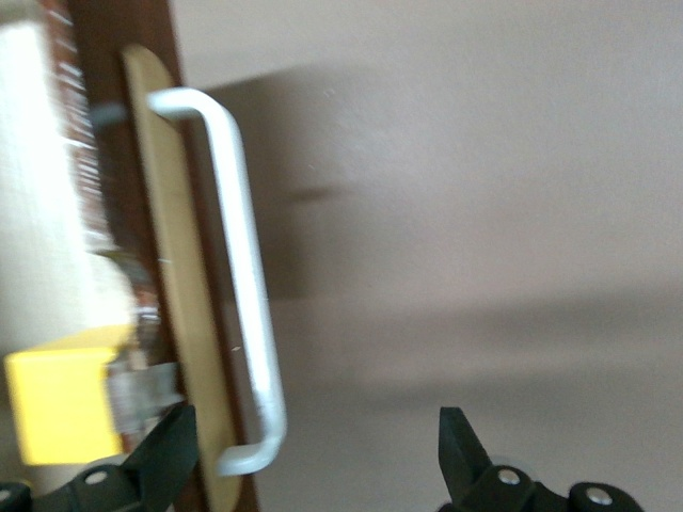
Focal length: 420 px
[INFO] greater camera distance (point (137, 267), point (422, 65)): point (422, 65)
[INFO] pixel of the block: (60, 400)
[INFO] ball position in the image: not in the image
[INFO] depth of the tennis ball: not found
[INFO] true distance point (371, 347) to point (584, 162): 19.8 cm
